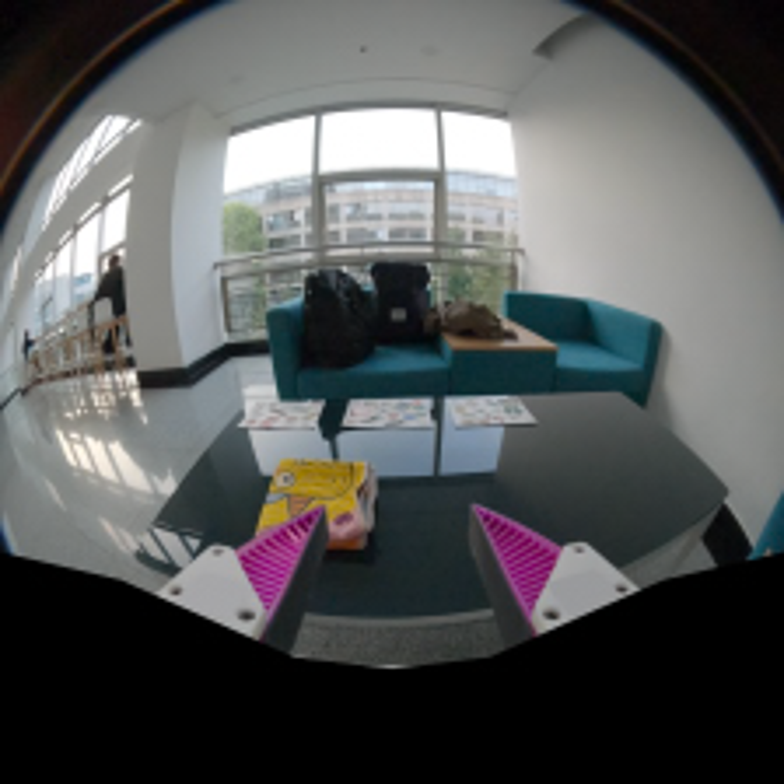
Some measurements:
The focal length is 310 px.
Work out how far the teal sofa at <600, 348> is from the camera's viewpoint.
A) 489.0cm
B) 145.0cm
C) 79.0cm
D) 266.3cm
B
